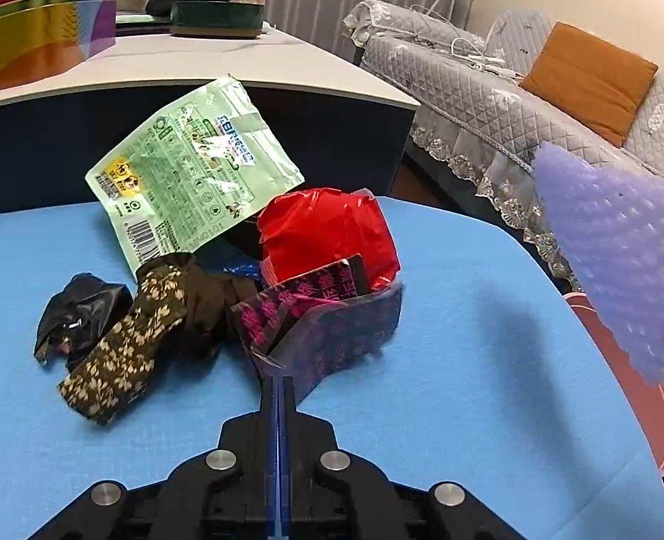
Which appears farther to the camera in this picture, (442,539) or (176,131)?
(176,131)

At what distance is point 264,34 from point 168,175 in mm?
520

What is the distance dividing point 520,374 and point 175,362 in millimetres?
211

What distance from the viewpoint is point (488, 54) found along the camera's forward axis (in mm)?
1504

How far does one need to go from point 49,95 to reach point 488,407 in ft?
1.130

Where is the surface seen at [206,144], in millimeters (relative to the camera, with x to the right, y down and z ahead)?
(-72, -76, 202)

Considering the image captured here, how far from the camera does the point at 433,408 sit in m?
0.182

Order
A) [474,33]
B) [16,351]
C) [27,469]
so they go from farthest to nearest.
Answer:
[474,33]
[16,351]
[27,469]

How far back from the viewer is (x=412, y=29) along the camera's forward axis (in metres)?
1.389

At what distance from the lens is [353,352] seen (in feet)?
0.605

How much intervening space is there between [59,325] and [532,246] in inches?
32.66

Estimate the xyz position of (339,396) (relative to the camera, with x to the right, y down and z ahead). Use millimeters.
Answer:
(5, 62, 174)

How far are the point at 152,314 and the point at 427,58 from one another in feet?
4.013

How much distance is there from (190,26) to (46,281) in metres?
0.424

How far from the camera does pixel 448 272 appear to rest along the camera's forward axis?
0.908 feet

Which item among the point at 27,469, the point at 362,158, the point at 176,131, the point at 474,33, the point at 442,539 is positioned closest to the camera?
the point at 442,539

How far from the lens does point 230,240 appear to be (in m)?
0.224

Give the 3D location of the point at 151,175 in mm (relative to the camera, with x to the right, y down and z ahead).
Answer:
(-111, -61, 205)

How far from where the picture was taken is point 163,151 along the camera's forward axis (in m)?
0.201

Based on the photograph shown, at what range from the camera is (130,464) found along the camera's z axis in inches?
4.73

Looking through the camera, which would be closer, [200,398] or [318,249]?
[200,398]

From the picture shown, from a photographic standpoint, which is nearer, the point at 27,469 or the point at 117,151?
the point at 27,469

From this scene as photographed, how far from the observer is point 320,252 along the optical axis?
18.1 cm
